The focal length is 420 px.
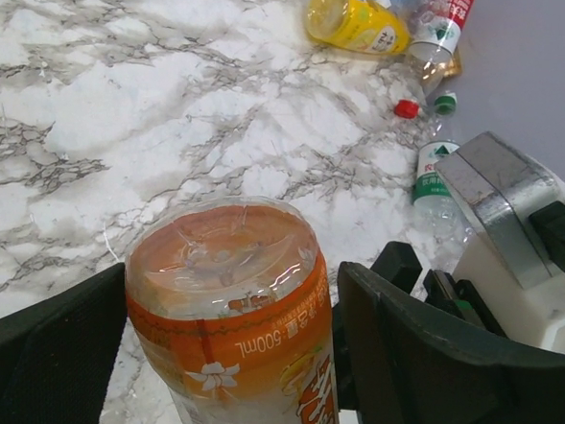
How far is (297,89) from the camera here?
53.5 centimetres

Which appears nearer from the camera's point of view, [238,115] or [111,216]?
[111,216]

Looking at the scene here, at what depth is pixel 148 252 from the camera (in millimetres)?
128

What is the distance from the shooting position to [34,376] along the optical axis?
78mm

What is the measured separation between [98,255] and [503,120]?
634 millimetres

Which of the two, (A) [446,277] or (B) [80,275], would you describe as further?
(B) [80,275]

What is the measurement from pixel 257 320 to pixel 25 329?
0.179 feet

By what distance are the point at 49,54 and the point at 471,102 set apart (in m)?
0.63

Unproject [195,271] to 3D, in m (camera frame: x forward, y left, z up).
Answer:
(0.118, 0.025, -0.017)

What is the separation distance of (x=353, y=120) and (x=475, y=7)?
297 mm

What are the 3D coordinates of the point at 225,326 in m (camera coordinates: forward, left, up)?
(0.107, 0.015, -0.030)

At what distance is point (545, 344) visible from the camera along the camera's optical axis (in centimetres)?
13.6

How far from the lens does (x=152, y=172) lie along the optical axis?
1.281 ft

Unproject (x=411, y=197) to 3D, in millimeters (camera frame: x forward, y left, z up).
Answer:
(641, -194, 22)

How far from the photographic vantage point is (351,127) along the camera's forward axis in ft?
1.92

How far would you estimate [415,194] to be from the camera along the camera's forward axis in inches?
24.71

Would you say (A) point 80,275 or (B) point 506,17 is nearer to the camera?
(A) point 80,275

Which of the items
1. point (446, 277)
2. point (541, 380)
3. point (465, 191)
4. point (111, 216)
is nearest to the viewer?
point (541, 380)

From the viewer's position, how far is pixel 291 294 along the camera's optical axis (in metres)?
0.12

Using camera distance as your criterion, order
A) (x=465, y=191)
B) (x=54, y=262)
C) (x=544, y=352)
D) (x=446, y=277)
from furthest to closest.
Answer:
(x=54, y=262) → (x=446, y=277) → (x=465, y=191) → (x=544, y=352)

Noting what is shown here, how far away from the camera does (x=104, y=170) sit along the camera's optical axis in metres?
0.36

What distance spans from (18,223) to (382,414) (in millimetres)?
315
